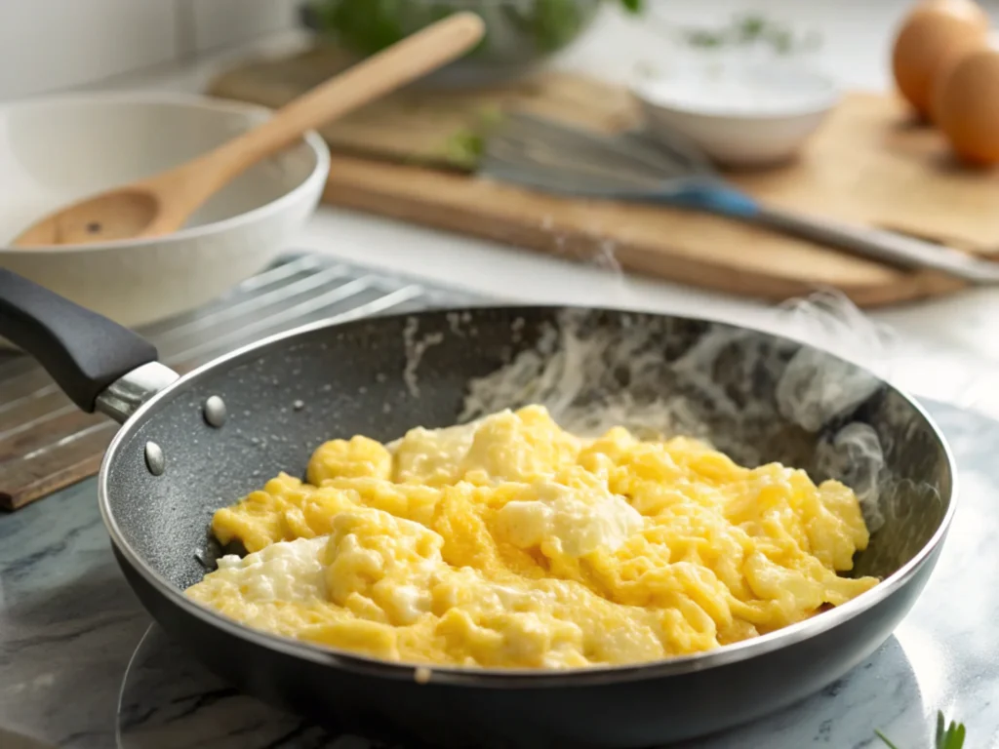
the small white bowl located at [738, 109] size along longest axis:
107 mm
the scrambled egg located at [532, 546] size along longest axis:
236 mm
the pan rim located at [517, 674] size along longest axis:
246 mm
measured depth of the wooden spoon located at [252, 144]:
942 mm
